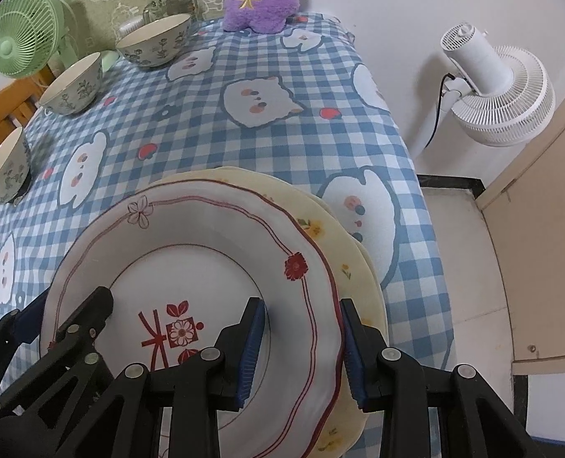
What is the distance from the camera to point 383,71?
538mm

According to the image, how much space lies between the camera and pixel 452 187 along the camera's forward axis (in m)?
1.05

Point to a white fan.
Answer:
[496, 90]

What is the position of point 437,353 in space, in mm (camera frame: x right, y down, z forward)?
(111, 89, 143)

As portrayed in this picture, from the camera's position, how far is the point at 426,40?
0.43 meters

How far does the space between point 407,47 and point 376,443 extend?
73.1 centimetres

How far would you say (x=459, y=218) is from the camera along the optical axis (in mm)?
995

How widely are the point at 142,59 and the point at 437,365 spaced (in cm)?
49.0

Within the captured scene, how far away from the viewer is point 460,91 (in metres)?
0.39

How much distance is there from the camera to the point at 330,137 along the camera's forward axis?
22.8 cm

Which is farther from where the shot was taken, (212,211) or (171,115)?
(171,115)

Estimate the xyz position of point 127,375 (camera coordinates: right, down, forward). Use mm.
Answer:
(-52, 46, 62)

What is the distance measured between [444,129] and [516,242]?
610 mm

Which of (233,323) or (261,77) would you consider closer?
(233,323)

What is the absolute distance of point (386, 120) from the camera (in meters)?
0.24

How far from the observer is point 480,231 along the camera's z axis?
0.96 m

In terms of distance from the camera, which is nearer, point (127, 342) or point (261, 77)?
point (127, 342)

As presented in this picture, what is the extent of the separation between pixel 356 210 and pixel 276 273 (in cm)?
10.3
